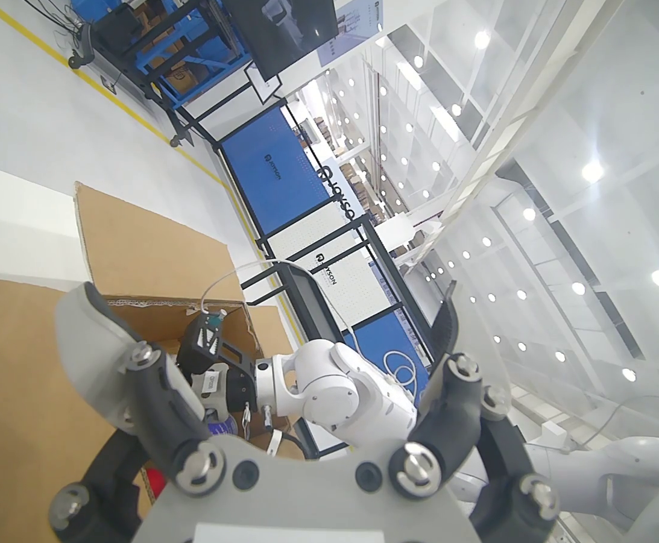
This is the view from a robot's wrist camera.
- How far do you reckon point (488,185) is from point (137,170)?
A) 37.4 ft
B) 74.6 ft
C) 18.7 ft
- C
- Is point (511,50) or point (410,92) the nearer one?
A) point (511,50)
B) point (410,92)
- A
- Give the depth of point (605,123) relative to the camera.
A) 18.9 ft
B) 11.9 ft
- B
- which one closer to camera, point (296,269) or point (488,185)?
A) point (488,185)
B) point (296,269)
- B
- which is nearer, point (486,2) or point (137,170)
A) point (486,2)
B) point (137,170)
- B
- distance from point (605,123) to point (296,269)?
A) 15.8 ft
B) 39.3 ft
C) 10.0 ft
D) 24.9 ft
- A
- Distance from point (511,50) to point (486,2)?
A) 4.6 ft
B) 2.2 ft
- B
